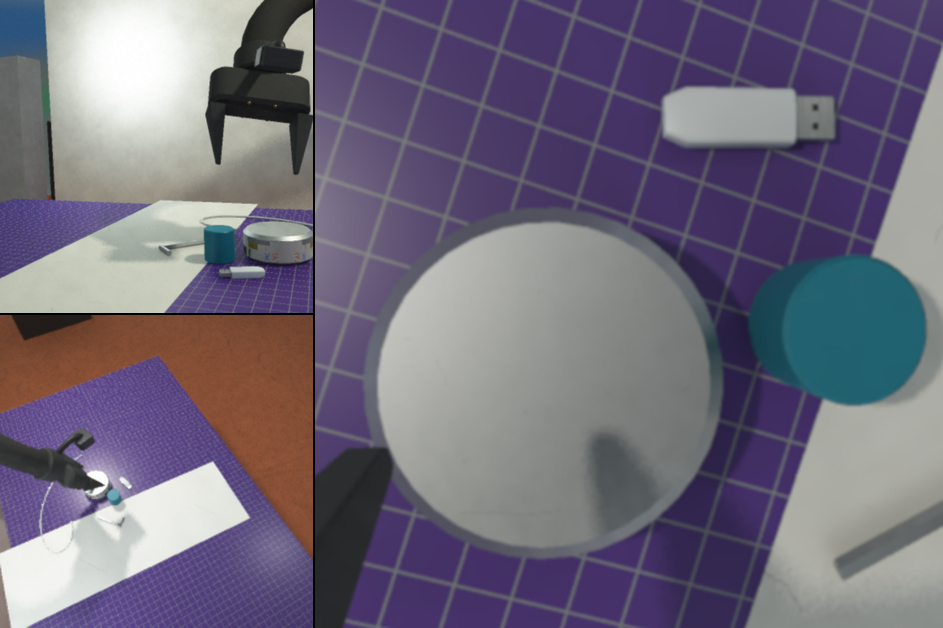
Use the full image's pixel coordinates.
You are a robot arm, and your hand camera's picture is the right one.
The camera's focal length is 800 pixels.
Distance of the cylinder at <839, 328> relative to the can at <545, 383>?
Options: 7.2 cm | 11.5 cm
7.2 cm

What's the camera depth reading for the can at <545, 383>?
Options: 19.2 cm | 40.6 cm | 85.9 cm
19.2 cm

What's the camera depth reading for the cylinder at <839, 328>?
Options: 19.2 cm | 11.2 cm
19.2 cm

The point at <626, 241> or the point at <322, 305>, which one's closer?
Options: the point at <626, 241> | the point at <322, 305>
the point at <626, 241>

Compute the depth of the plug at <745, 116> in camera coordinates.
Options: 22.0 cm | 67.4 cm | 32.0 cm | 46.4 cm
22.0 cm

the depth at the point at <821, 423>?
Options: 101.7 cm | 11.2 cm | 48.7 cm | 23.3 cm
23.3 cm

